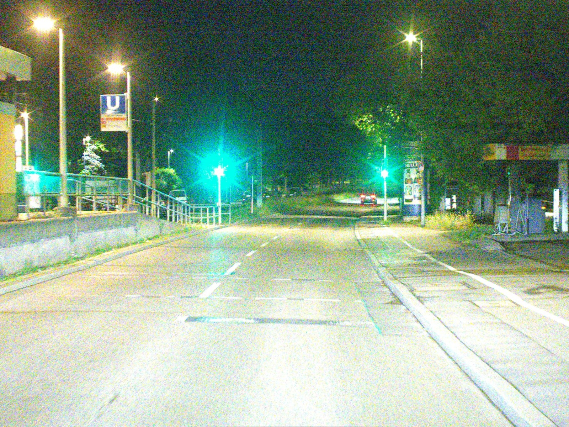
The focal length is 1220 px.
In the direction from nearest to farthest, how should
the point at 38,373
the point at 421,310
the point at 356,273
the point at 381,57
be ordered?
the point at 38,373 < the point at 421,310 < the point at 356,273 < the point at 381,57

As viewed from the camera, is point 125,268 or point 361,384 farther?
point 125,268

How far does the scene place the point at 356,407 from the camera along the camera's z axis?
898cm

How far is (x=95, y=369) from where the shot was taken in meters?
10.7

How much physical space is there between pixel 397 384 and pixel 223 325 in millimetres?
4468

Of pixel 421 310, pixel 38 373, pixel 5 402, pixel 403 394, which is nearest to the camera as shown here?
pixel 5 402

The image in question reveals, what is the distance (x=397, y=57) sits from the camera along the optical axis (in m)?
77.8

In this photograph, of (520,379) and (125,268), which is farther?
(125,268)

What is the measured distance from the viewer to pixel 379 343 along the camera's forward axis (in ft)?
42.1

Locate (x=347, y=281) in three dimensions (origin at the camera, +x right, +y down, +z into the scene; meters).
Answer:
(1.14, 1.23, 22.13)

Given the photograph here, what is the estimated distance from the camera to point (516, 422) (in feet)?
27.1

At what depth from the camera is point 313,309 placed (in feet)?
54.5

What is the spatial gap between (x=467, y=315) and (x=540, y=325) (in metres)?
1.42

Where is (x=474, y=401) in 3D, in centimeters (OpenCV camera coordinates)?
(146, 143, 933)

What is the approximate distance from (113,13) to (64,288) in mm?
53525

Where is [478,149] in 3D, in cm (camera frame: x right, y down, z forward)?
(549, -180, 3439)

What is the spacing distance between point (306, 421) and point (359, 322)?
6.82m

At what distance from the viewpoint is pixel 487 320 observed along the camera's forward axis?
1395 cm

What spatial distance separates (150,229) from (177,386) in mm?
25012

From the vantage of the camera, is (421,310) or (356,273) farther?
(356,273)

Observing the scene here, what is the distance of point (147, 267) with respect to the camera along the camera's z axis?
81.9ft

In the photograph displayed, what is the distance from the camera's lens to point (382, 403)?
30.2 feet

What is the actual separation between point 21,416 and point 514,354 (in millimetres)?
4763
